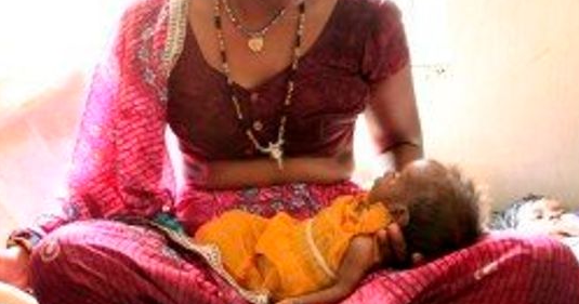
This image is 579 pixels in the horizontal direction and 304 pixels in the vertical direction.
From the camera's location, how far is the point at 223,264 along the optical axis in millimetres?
1596

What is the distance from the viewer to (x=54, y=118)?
6.78 ft

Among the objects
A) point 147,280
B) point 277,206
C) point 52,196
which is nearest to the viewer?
point 147,280

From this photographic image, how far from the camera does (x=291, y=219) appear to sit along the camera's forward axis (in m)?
1.66

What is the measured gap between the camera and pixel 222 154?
179cm

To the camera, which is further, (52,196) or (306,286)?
(52,196)

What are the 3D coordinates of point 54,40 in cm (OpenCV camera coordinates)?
(-48, -23, 215)

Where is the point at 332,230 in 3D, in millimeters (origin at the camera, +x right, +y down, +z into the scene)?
(63, 116, 1579)

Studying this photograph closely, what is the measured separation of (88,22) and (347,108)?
2.10ft

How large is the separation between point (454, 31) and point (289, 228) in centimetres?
86

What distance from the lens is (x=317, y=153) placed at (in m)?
1.83

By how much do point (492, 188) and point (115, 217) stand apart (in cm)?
104

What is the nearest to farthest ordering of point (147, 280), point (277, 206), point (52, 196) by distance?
point (147, 280), point (277, 206), point (52, 196)

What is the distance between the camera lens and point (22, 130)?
6.76ft

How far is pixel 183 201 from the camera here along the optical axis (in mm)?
1773

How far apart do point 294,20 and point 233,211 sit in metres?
0.34

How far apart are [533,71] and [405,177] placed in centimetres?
89

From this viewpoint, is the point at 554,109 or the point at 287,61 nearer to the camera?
the point at 287,61

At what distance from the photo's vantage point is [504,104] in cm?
237

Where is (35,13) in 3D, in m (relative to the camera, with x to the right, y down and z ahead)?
(-0.51, -0.28, 2.13)

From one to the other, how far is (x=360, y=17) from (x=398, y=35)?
0.07m

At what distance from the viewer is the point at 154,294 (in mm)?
1425

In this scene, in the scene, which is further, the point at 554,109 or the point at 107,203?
the point at 554,109
